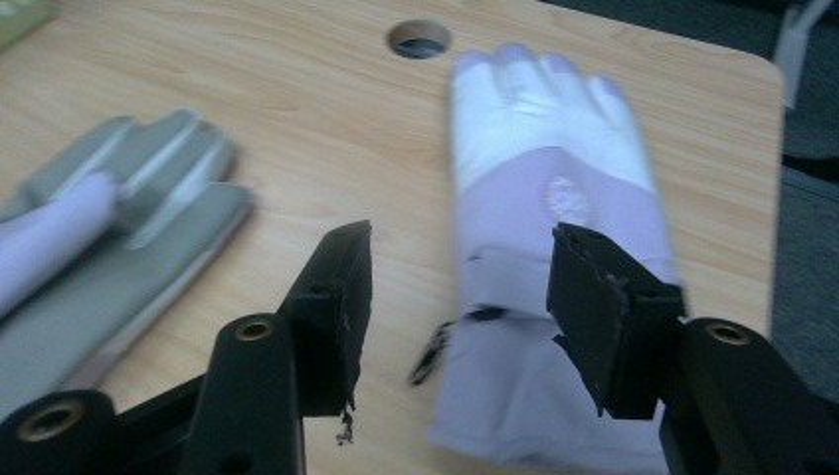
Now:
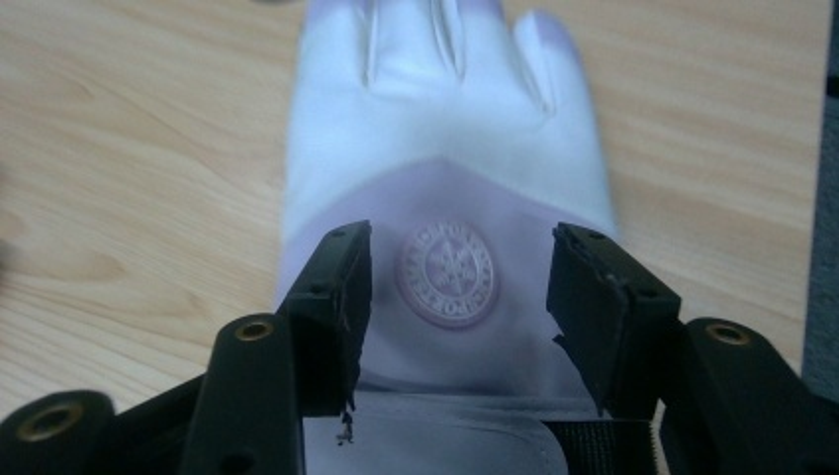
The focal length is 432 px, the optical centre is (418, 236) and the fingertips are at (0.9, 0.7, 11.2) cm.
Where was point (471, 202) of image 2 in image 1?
[577, 172]
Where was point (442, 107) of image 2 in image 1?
[557, 121]
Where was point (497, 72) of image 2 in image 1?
[584, 105]
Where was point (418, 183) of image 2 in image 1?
[546, 159]
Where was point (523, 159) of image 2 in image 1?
[602, 152]
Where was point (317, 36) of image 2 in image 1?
[467, 78]
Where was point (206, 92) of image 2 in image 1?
[376, 110]
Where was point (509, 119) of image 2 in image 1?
[594, 131]
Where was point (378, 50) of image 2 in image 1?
[512, 88]
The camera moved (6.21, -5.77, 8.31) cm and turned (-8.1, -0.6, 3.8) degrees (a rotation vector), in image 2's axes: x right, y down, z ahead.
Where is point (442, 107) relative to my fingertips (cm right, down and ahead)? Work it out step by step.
Match in image 1: (557, 121)
Lens distortion: small
Corrected for the turn = (557, 121) rotated by (8.1, 0.6, -3.8) degrees = (559, 42)
Disparity in x = 559 - 442 = 117 px
Pixels from centre = 559 - 418 = 141 px
Depth = (focal length * move right - pixels from centre * move ahead) / disparity = (432 * 6.21 - 141 * 8.31) / 117 = (2682.72 - 1171.71) / 117 = 1511.01 / 117 = 12.9 cm
Right of the camera = (x - centre x) * depth / focal length = (442 - 418) * 12.9 / 432 = 0.7 cm
Down from the camera = (y - centre y) * depth / focal length = (107 - 236) * 12.9 / 432 = -3.9 cm
Offset = (right, down, depth) - fingertips = (0.7, -3.9, 12.9) - (0.9, 0.7, 11.2) = (-0.2, -4.6, 1.7) cm
Between the fingers? no
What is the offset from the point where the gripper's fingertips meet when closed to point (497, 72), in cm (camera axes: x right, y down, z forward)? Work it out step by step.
Match in image 1: (584, 105)
Lens distortion: small
Corrected for the turn = (584, 105) rotated by (8.1, 0.6, -3.8) degrees = (587, 22)
Disparity in x = 587 - 497 = 90 px
Pixels from centre = 587 - 418 = 169 px
Depth = (focal length * move right - pixels from centre * move ahead) / disparity = (432 * 6.21 - 169 * 8.31) / 90 = (2682.72 - 1404.39) / 90 = 1278.33 / 90 = 14.2 cm
Right of the camera = (x - centre x) * depth / focal length = (497 - 418) * 14.2 / 432 = 2.6 cm
Down from the camera = (y - centre y) * depth / focal length = (72 - 236) * 14.2 / 432 = -5.4 cm
Offset = (right, down, depth) - fingertips = (2.6, -5.4, 14.2) - (0.9, 0.7, 11.2) = (1.7, -6.1, 3.0) cm
Between the fingers? no
